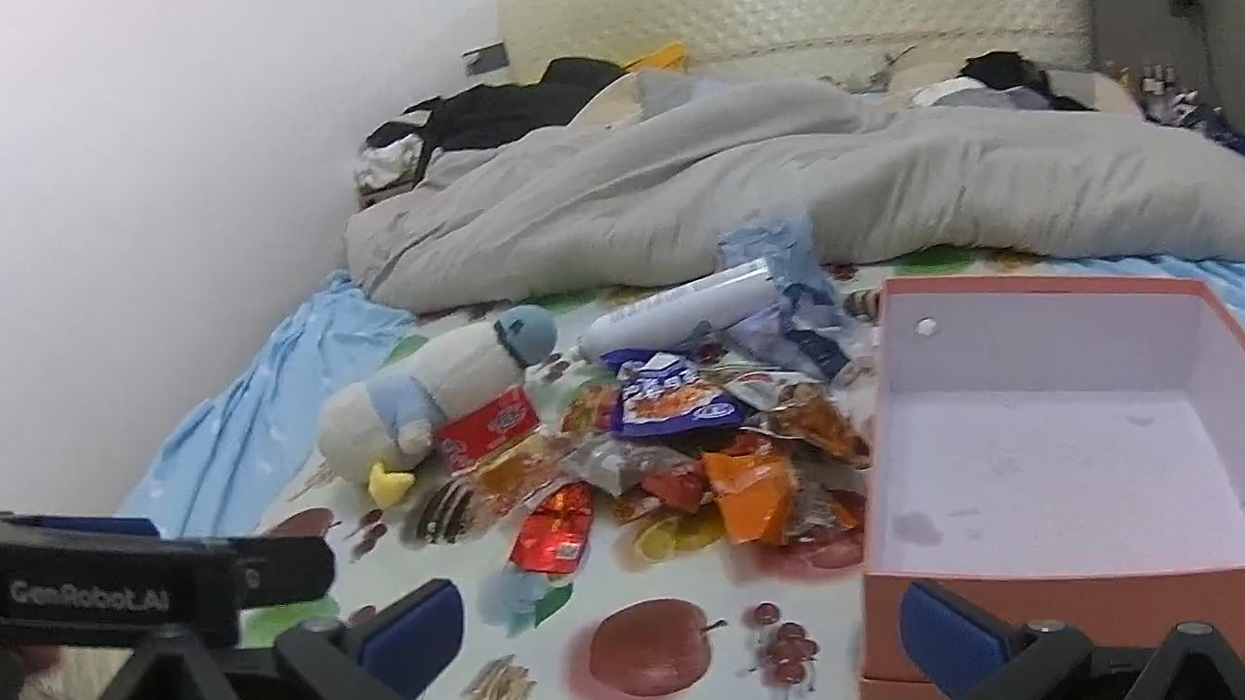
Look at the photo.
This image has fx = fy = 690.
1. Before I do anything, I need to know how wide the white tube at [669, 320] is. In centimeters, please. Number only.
6.2
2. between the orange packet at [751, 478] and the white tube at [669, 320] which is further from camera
white tube
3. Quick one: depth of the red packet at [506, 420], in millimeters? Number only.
664
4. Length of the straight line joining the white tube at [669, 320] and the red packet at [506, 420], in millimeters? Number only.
198
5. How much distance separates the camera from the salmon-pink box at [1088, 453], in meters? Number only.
0.496
